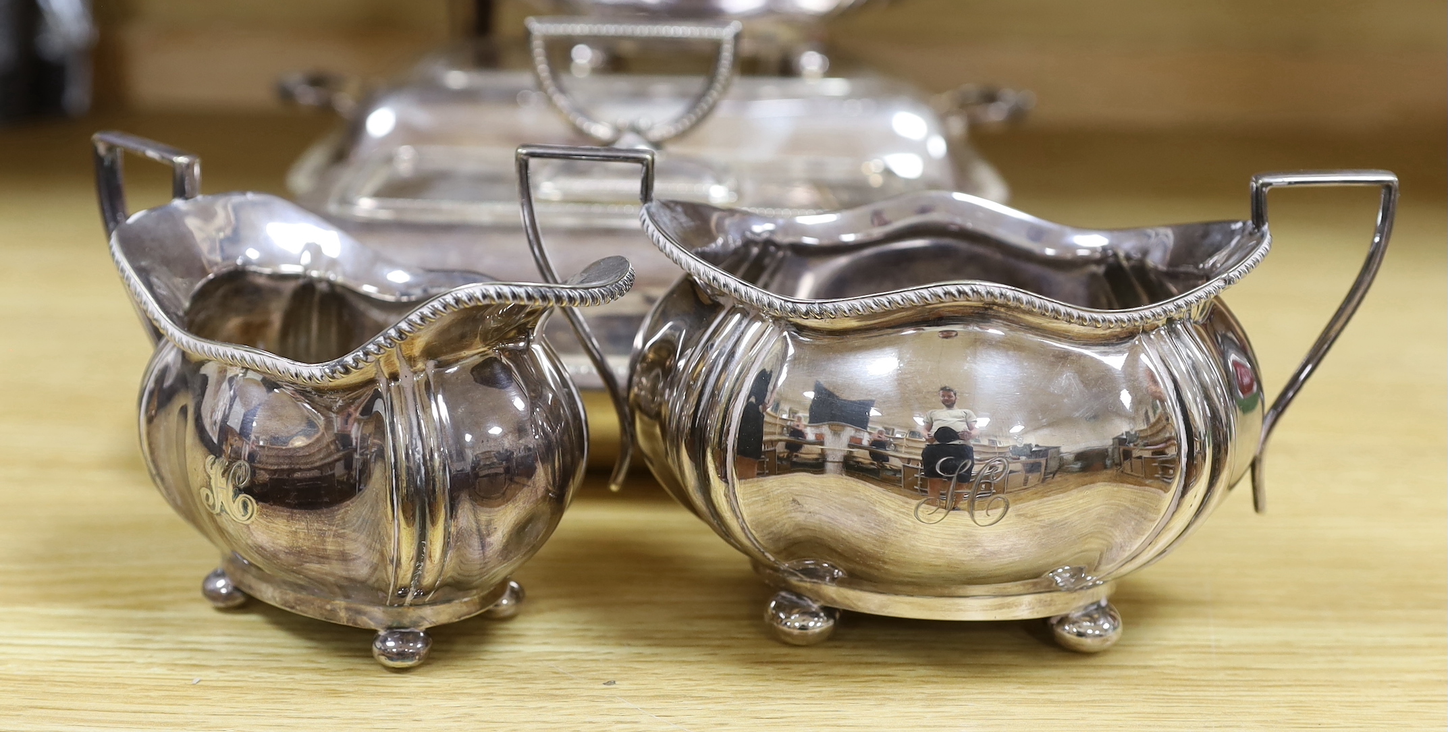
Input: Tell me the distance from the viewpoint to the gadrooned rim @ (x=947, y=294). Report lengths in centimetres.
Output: 48.1 centimetres
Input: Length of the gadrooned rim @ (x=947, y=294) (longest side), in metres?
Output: 0.134 metres
